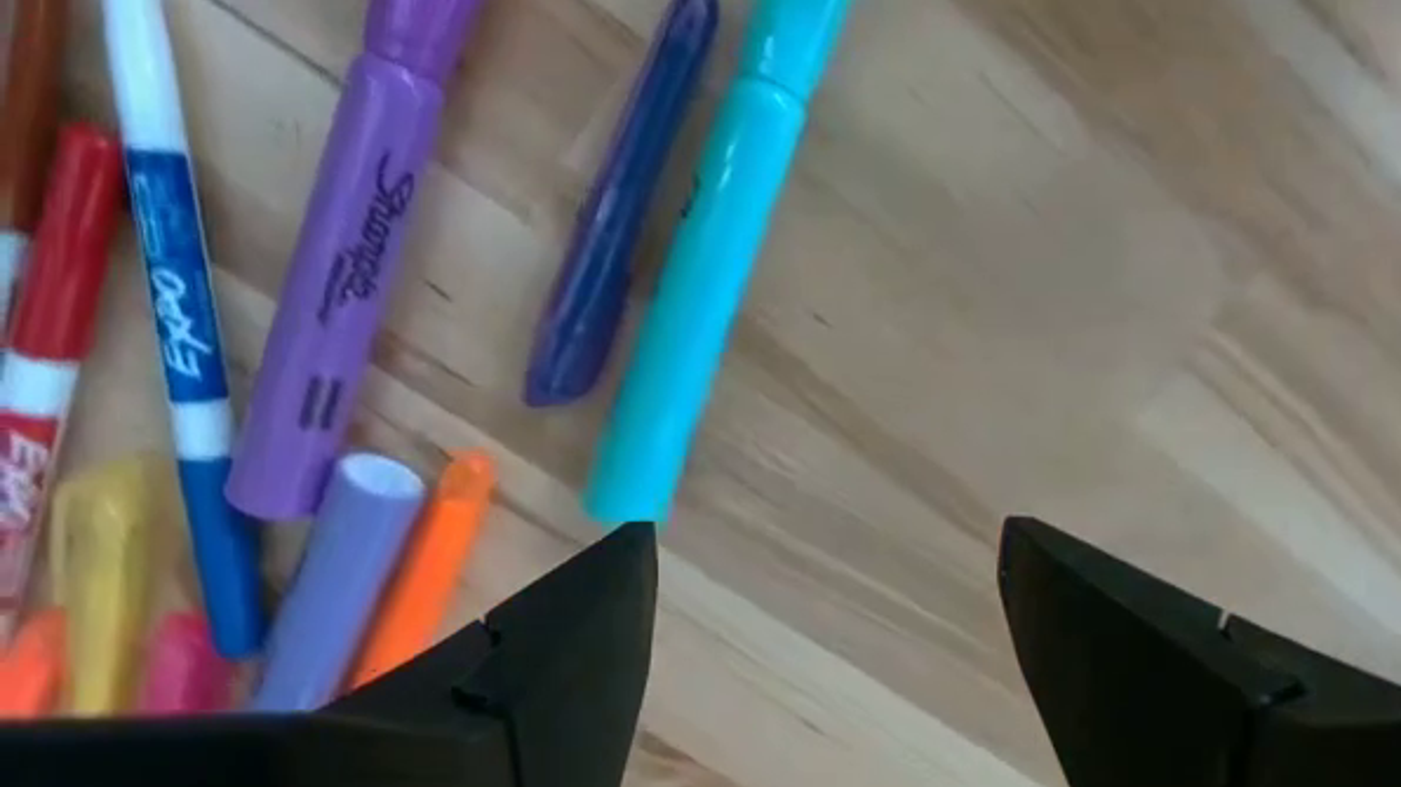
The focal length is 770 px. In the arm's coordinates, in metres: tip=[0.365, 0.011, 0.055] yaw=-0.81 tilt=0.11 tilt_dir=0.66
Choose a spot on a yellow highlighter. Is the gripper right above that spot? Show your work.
Yellow highlighter: at (118, 525)
Going straight down, the gripper lands at: (811, 429)
Offset right in the image ≈ -0.150 m
Offset up in the image ≈ -0.018 m
Image right, in the arm's axes = (cos(yaw), sin(yaw)) = (cos(-0.81), sin(-0.81)) = (0.689, -0.724)
Image up, in the arm's axes = (-sin(yaw), cos(yaw)) = (0.724, 0.689)
Move = offset right * image right + offset up * image up = -0.150 * (0.689, -0.724) + (-0.018) * (0.724, 0.689) = (-0.116, 0.096) m
Goal = tip + move = (0.365, 0.011) + (-0.116, 0.096) = (0.249, 0.107) m
Distance to move = sqrt((-0.116)^2 + 0.096^2) = 0.151 m
Lined up (within 0.02 m)? 0.151 >= 0.02, so no
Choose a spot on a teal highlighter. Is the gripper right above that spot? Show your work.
Teal highlighter: at (619, 485)
Going straight down, the gripper lands at: (811, 429)
Offset right in the image ≈ -0.041 m
Offset up in the image ≈ -0.007 m
Image right, in the arm's axes = (cos(yaw), sin(yaw)) = (cos(-0.81), sin(-0.81)) = (0.689, -0.724)
Image up, in the arm's axes = (-sin(yaw), cos(yaw)) = (0.724, 0.689)
Move = offset right * image right + offset up * image up = -0.041 * (0.689, -0.724) + (-0.007) * (0.724, 0.689) = (-0.033, 0.025) m
Goal = tip + move = (0.365, 0.011) + (-0.033, 0.025) = (0.332, 0.036) m
Distance to move = sqrt((-0.033)^2 + 0.025^2) = 0.041 m
Lined up (within 0.02 m)? 0.041 >= 0.02, so no
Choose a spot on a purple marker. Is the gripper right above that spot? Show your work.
Purple marker: at (337, 290)
Going straight down, the gripper lands at: (811, 429)
Offset right in the image ≈ -0.093 m
Offset up in the image ≈ 0.033 m
Image right, in the arm's axes = (cos(yaw), sin(yaw)) = (cos(-0.81), sin(-0.81)) = (0.689, -0.724)
Image up, in the arm's axes = (-sin(yaw), cos(yaw)) = (0.724, 0.689)
Move = offset right * image right + offset up * image up = -0.093 * (0.689, -0.724) + 0.033 * (0.724, 0.689) = (-0.040, 0.090) m
Goal = tip + move = (0.365, 0.011) + (-0.040, 0.090) = (0.325, 0.101) m
Distance to move = sqrt((-0.040)^2 + 0.090^2) = 0.098 m
Lined up (within 0.02 m)? 0.098 >= 0.02, so no
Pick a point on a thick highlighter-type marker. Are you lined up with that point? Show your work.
Thick highlighter-type marker: at (440, 543)
Going straight down, the gripper lands at: (811, 429)
Offset right in the image ≈ -0.082 m
Offset up in the image ≈ -0.022 m
Image right, in the arm's axes = (cos(yaw), sin(yaw)) = (cos(-0.81), sin(-0.81)) = (0.689, -0.724)
Image up, in the arm's axes = (-sin(yaw), cos(yaw)) = (0.724, 0.689)
Move = offset right * image right + offset up * image up = -0.082 * (0.689, -0.724) + (-0.022) * (0.724, 0.689) = (-0.072, 0.044) m
Goal = tip + move = (0.365, 0.011) + (-0.072, 0.044) = (0.293, 0.055) m
Distance to move = sqrt((-0.072)^2 + 0.044^2) = 0.084 m
Lined up (within 0.02 m)? 0.084 >= 0.02, so no
